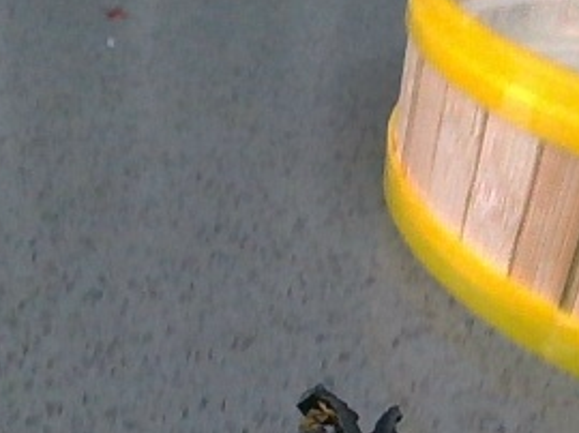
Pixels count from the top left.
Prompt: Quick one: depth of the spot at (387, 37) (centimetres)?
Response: About 40.5 cm.

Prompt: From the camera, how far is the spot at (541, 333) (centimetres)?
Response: It's 20.0 cm away.

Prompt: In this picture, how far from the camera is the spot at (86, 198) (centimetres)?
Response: Looks like 25.8 cm.

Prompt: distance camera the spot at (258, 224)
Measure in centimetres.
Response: Roughly 25.1 cm from the viewpoint.

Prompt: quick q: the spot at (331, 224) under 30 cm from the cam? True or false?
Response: true

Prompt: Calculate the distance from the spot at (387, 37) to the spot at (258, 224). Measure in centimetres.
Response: I'd say 18.4 cm.

